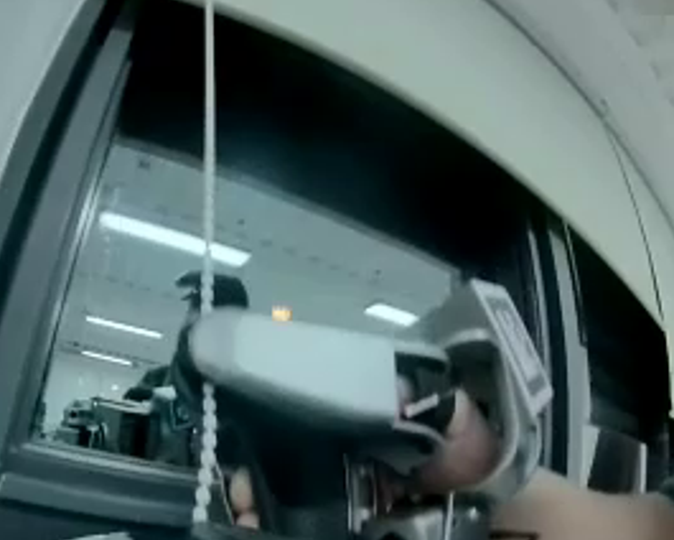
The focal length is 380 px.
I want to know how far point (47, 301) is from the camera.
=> ~10.2 inches
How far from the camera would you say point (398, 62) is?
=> ~24.2 inches
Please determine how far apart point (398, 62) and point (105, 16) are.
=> ~16.5 inches
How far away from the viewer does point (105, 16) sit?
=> ~15.3 inches
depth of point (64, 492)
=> ~8.6 inches
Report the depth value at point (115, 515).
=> ~9.3 inches
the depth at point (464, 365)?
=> ~7.3 inches
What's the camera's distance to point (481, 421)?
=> ~7.1 inches
